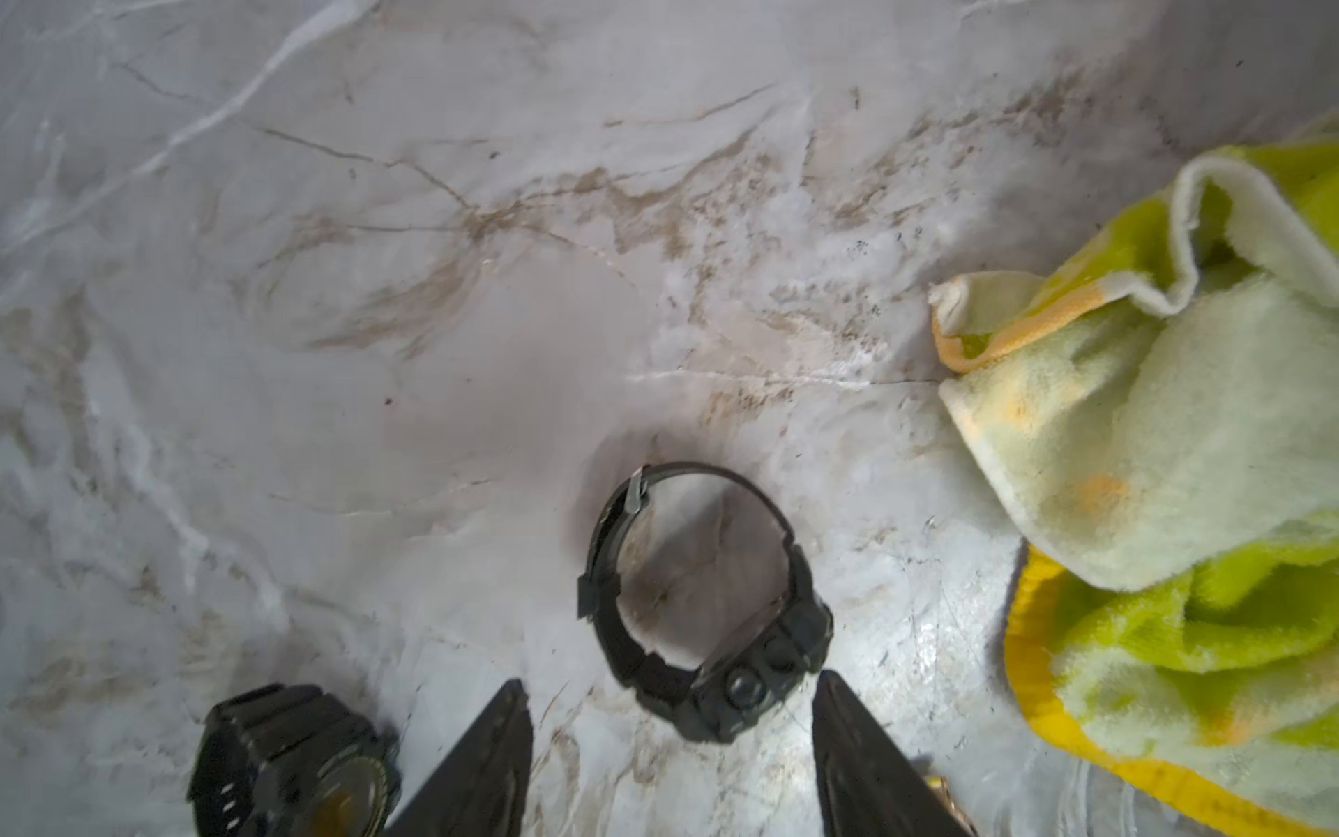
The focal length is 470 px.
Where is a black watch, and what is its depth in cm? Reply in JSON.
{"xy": [713, 702], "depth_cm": 12.7}
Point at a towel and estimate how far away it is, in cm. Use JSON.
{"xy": [1141, 399], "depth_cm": 11.9}
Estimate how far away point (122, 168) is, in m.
0.196
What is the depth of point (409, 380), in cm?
18.5
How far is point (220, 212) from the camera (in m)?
0.192
